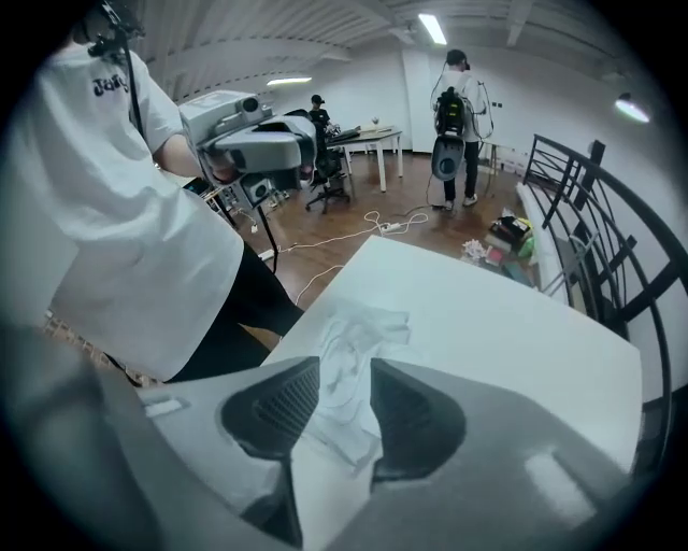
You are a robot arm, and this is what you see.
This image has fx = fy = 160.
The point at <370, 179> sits 276.6 centimetres from the camera.
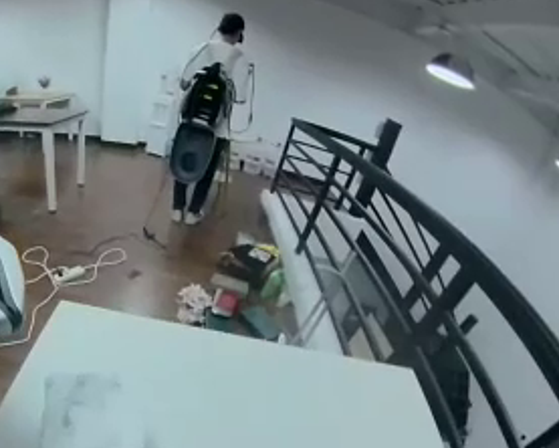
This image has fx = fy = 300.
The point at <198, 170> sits 233.9 centimetres from the camera.
